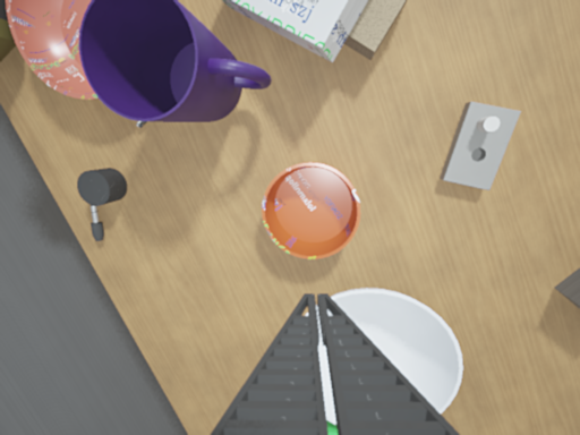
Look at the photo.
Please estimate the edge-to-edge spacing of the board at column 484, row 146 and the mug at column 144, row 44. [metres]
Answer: 0.166
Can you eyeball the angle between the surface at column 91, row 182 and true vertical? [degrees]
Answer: 90
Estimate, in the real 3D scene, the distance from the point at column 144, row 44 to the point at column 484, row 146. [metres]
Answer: 0.297
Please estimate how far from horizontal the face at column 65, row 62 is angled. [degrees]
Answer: 43
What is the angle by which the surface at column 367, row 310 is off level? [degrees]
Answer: 4
